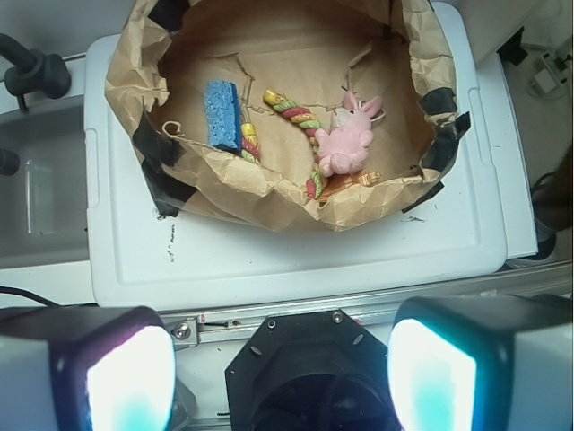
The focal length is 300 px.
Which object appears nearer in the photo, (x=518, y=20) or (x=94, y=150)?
(x=518, y=20)

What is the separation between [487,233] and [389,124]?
14.7 cm

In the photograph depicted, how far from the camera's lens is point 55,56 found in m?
0.297

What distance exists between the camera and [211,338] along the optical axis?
281 millimetres

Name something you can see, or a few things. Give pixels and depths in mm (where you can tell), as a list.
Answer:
- pink bunny [349,139]: 249 mm
- brown paper ring [223,184]
- twisted rope toy [296,117]
- white lid [268,261]: 286 mm
- blue sponge [221,115]: 268 mm

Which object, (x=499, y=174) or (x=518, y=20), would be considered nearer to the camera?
(x=518, y=20)

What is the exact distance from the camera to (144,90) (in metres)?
0.201

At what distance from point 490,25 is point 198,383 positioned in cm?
44.7

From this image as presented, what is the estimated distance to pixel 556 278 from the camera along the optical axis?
0.282 meters

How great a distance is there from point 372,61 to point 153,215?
0.270 meters

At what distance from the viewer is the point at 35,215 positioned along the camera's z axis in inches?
11.71

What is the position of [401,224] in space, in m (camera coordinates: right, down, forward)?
(0.126, 0.004, 0.287)

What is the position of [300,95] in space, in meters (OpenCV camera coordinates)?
(0.028, -0.125, 0.296)

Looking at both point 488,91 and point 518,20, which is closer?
point 518,20

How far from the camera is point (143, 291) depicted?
284 mm

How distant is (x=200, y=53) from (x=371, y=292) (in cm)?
29.5

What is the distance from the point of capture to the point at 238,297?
0.283 m

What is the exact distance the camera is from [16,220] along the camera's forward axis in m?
0.298
